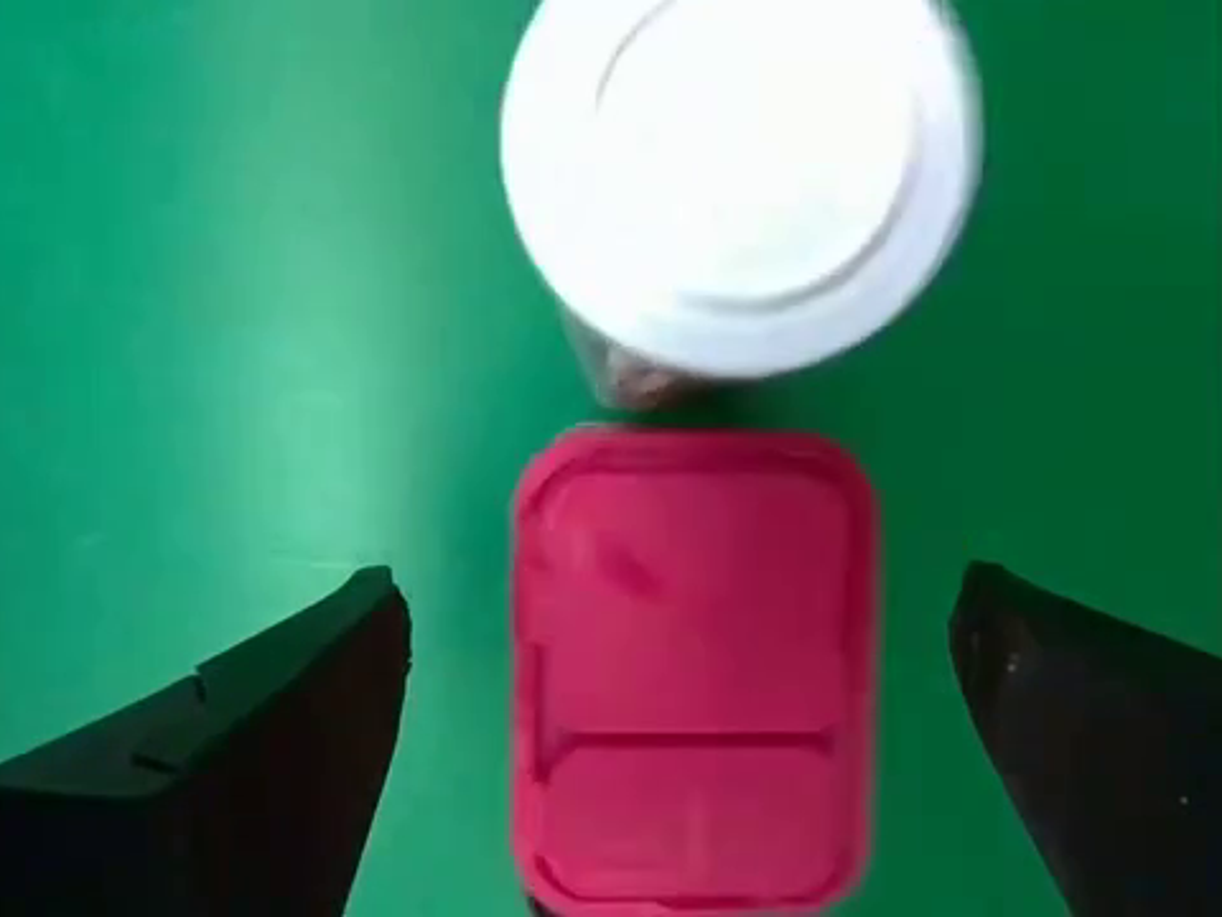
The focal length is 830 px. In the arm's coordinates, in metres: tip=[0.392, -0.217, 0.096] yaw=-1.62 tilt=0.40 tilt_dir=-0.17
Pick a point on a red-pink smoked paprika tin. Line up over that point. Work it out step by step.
Red-pink smoked paprika tin: pixel (691, 668)
Going straight down, the gripper lands at: (678, 611)
Error right in the picture: about 0.001 m
Error up in the picture: about -0.007 m
Picture right, in the arm's axes = (cos(yaw), sin(yaw)) = (cos(-1.62), sin(-1.62)) = (-0.049, -0.999)
Picture up, in the arm's axes = (-sin(yaw), cos(yaw)) = (0.999, -0.049)
Move = error right * picture right + error up * picture up = 0.001 * (-0.049, -0.999) + (-0.007) * (0.999, -0.049) = (-0.007, -0.001) m
Target = tip + move = (0.392, -0.217) + (-0.007, -0.001) = (0.385, -0.218) m
Distance to move = sqrt((-0.007)^2 + (-0.001)^2) = 0.007 m
Lined up before moving (within 0.02 m)? 0.007 < 0.02, so yes
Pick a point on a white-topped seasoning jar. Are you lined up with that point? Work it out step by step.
White-topped seasoning jar: pixel (742, 174)
Going straight down, the gripper lands at: (678, 611)
Error right in the picture: about 0.003 m
Error up in the picture: about 0.047 m
Picture right, in the arm's axes = (cos(yaw), sin(yaw)) = (cos(-1.62), sin(-1.62)) = (-0.049, -0.999)
Picture up, in the arm's axes = (-sin(yaw), cos(yaw)) = (0.999, -0.049)
Move = error right * picture right + error up * picture up = 0.003 * (-0.049, -0.999) + 0.047 * (0.999, -0.049) = (0.047, -0.005) m
Target = tip + move = (0.392, -0.217) + (0.047, -0.005) = (0.439, -0.222) m
Distance to move = sqrt(0.047^2 + (-0.005)^2) = 0.047 m
Lined up (within 0.02 m)? 0.047 >= 0.02, so no
